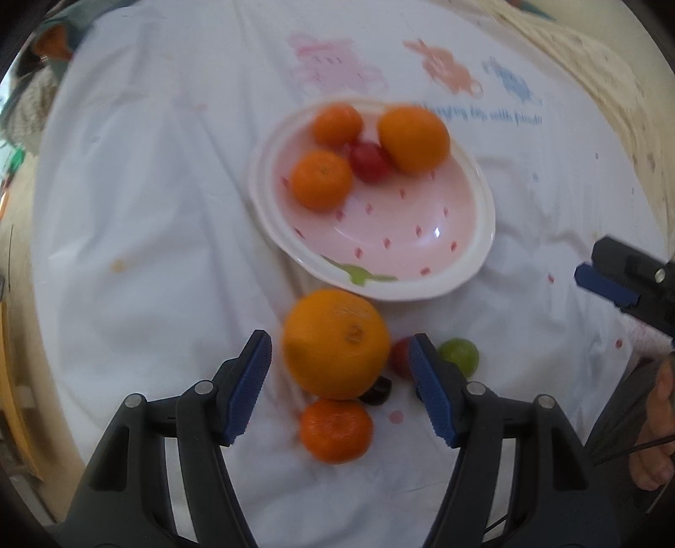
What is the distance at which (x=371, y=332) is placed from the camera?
13.0cm

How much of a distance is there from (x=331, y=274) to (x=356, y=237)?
0.05m

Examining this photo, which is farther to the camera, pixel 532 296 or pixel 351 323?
pixel 532 296

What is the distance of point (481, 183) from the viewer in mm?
199

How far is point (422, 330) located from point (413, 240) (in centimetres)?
7.0

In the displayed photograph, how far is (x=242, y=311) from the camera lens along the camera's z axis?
0.15m

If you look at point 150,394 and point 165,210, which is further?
point 165,210

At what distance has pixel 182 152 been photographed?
6.71 inches

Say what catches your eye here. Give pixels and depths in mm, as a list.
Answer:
- loose orange (335, 344): 121 mm

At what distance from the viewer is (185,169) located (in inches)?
6.62

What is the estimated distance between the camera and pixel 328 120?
0.597 feet

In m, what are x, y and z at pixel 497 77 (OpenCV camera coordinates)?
(0.270, -0.330, 0.288)

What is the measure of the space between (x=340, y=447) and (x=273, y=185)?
0.17m

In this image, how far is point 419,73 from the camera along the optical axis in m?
0.25

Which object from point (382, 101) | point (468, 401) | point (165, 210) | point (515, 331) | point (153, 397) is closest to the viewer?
point (468, 401)

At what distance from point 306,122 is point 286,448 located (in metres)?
0.25

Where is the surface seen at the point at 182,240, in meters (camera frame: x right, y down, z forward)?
(-0.105, -0.021, 0.151)

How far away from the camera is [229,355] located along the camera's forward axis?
0.14m
